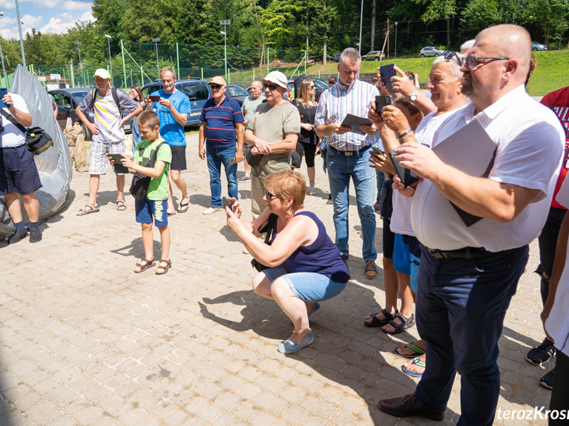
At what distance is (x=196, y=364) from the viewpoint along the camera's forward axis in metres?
3.18

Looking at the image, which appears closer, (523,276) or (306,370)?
(306,370)

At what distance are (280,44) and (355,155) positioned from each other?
58783mm

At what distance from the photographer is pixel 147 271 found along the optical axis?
4.88 meters

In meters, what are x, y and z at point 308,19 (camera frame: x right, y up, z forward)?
(3.19, 25.19, 56.63)

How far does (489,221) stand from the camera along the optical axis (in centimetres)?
181

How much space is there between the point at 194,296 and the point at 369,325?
1.71 metres

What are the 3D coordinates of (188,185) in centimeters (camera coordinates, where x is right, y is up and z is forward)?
(-199, 57, 908)

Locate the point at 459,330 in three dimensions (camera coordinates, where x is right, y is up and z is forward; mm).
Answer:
(819, -552, 2029)

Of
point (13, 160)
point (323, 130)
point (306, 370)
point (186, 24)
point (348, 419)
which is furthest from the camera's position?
point (186, 24)

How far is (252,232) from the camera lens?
3.67 metres

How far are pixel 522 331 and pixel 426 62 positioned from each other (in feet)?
136

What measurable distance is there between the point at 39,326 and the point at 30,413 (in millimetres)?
1183

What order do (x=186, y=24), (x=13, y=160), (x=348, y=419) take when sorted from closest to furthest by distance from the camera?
(x=348, y=419) → (x=13, y=160) → (x=186, y=24)

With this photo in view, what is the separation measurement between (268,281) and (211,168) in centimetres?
387

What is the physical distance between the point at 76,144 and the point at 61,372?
335 inches

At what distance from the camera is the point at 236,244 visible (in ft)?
18.8

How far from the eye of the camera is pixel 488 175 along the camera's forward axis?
67.7 inches

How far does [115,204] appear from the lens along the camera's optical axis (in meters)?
7.64

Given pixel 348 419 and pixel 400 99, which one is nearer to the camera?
pixel 348 419

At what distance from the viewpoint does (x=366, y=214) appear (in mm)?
4605

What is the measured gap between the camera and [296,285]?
3249mm

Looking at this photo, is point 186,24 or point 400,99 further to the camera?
point 186,24
